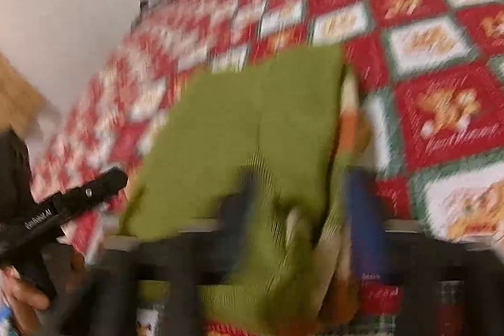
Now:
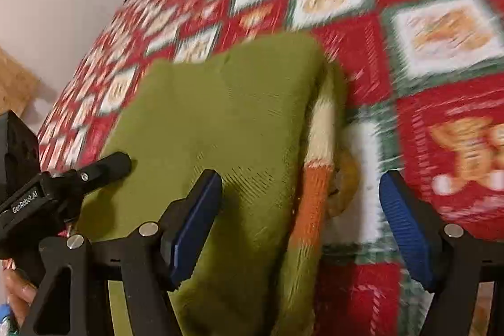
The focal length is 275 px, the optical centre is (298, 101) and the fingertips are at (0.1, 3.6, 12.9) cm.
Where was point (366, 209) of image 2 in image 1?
[378, 148]
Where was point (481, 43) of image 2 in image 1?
[450, 47]
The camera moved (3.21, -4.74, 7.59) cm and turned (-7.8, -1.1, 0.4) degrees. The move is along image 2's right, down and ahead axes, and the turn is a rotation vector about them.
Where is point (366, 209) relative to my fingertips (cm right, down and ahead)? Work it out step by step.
Same point in image 1: (378, 148)
Lens distortion: small
With the camera's turn undone = (378, 148) rotated by (7.8, 1.1, -0.4) degrees = (383, 110)
Shift in y = 110 - 209 = -99 px
Pixels from centre = 110 - 101 = 9 px
Depth = (focal length × move down - pixels from centre × move ahead) / shift = (275 × (-4.74) - 9 × 7.59) / (-99) = (-1303.5 - 68.31) / (-99) = -1371.81 / (-99) = 13.9 cm
Right of the camera ≈ 3.7 cm
Down from the camera ≈ 5.9 cm
From the fingertips = (right, down, depth) - fingertips = (3.7, 5.9, 13.9) - (0.1, 3.6, 12.9) = (3.6, 2.3, 1.0) cm
Is that point where the fingertips would close? no
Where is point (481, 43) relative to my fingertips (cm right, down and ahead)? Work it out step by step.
Same point in image 1: (450, 47)
Lens distortion: noticeable, but triangulation still works here
With the camera's turn undone = (450, 47) rotated by (7.8, 1.1, -0.4) degrees = (462, 5)
Shift in y = 5 - 43 = -38 px
Pixels from centre = 5 - 101 = -96 px
Depth = (focal length × move down - pixels from centre × move ahead) / shift = (275 × (-4.74) - (-96) × 7.59) / (-38) = (-1303.5 - (-728.64)) / (-38) = -574.86 / (-38) = 15.1 cm
Right of the camera ≈ 12.3 cm
Down from the camera ≈ -3.8 cm
From the fingertips = (right, down, depth) - fingertips = (12.3, -3.8, 15.1) - (0.1, 3.6, 12.9) = (12.2, -7.4, 2.2) cm
Is that point where the fingertips would close? no
